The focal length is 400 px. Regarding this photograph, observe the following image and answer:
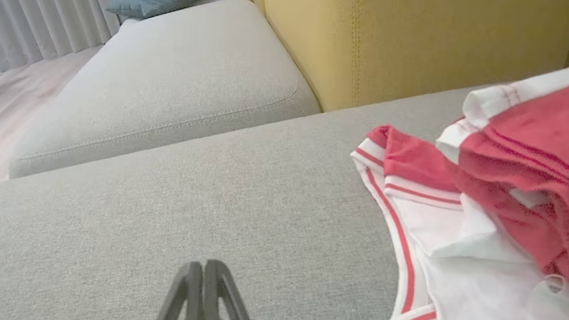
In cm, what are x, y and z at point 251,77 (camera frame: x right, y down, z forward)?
(-5.9, -13.8, 71.3)

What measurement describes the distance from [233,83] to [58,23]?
11.532ft

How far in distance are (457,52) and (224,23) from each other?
0.710m

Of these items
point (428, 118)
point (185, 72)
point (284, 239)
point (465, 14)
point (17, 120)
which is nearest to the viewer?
point (284, 239)

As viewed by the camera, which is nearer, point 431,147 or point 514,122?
point 514,122

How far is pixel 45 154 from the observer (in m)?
0.618

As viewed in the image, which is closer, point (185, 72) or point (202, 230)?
point (202, 230)

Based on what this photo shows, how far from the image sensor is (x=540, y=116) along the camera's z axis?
21.2 cm

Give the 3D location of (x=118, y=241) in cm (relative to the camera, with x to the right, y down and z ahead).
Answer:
(-12.8, 6.1, 28.5)

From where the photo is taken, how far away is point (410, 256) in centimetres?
24.3

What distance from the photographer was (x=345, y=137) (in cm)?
40.2

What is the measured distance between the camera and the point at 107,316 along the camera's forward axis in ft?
0.724

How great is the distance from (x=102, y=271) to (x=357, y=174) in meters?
0.210

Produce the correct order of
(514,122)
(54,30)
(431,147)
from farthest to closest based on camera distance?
(54,30), (431,147), (514,122)

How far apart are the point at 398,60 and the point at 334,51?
0.301 feet

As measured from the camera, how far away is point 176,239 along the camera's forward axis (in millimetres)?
279

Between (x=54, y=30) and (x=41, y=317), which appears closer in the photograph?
(x=41, y=317)

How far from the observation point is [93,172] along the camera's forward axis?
1.372 feet

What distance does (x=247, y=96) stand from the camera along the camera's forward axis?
0.667m

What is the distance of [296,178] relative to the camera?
33.6 centimetres

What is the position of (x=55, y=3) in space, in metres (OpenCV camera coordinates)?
(-1.955, -1.367, 3.362)

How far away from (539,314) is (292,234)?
0.451 feet

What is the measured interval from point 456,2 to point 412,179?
35.8 centimetres
